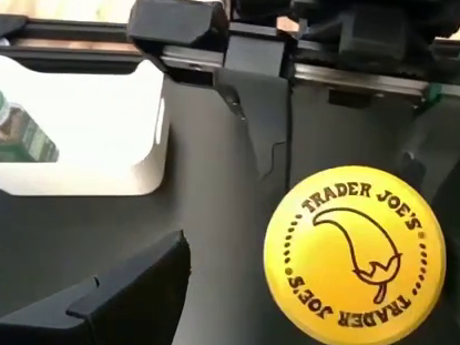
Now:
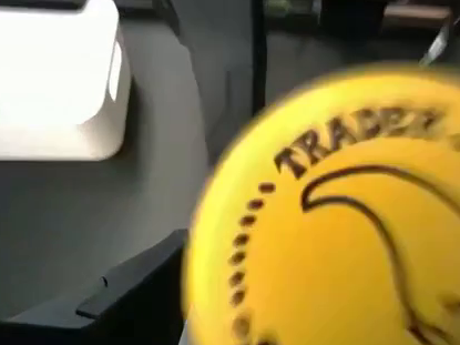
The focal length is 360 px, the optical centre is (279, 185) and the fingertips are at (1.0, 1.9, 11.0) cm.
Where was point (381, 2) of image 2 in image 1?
[367, 95]
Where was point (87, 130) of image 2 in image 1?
[137, 170]
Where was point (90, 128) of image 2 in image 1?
[140, 168]
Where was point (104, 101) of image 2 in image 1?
[152, 147]
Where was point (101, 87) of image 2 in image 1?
[150, 136]
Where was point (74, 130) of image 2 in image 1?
[129, 170]
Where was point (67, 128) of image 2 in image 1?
[121, 169]
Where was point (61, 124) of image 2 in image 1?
[118, 167]
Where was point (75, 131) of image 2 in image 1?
[129, 171]
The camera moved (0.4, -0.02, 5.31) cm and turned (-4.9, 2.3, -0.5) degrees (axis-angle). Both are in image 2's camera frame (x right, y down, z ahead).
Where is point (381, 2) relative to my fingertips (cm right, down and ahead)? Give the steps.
Same point in image 1: (367, 95)
Lens distortion: small
Corrected for the turn = (367, 95) rotated by (4.9, -2.3, 0.5) degrees = (355, 63)
Shift in y = 63 - 2 = 61 px
Pixels from centre = 63 - 185 = -122 px
Depth = (focal length * move down - pixels from centre * move ahead) / shift = (360 * (-0.02) - (-122) * 5.31) / 61 = (-7.2 - (-647.82)) / 61 = 640.62 / 61 = 10.5 cm
Right of the camera = (x - centre x) * depth / focal length = (381 - 279) * 10.5 / 360 = 3.0 cm
Down from the camera = (y - centre y) * depth / focal length = (2 - 185) * 10.5 / 360 = -5.3 cm
From the fingertips = (right, down, depth) - fingertips = (3.0, -5.3, 10.5) - (1.0, 1.9, 11.0) = (2.0, -7.2, -0.5) cm
Would the fingertips close on that exact spot? no
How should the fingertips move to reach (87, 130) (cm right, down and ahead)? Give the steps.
Same point in image 1: (137, 170)
Lens distortion: small
Corrected for the turn = (137, 170) rotated by (4.9, -2.3, 0.5) degrees = (119, 137)
Shift in x = 119 - 87 = 32 px
Pixels from centre = 119 - 279 = -160 px
Depth = (focal length * move right - pixels from centre * move ahead) / shift = (360 * 0.4 - (-160) * 5.31) / 32 = (144 - (-849.6)) / 32 = 993.6 / 32 = 31.1 cm
Right of the camera ~ -16.8 cm
Down from the camera ~ -4.8 cm
From the fingertips = (right, down, depth) - fingertips = (-16.8, -4.8, 31.1) - (1.0, 1.9, 11.0) = (-17.8, -6.7, 20.1) cm
Would the fingertips close on that exact spot? no
